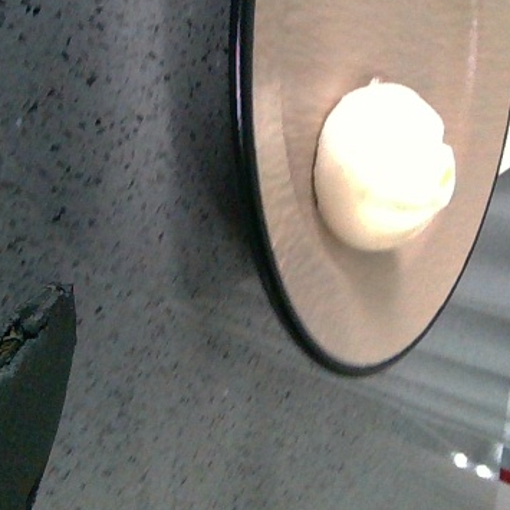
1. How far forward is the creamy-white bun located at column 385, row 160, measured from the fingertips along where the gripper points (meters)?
0.081m.
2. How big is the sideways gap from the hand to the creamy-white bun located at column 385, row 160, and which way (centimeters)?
Right: 3.4cm.
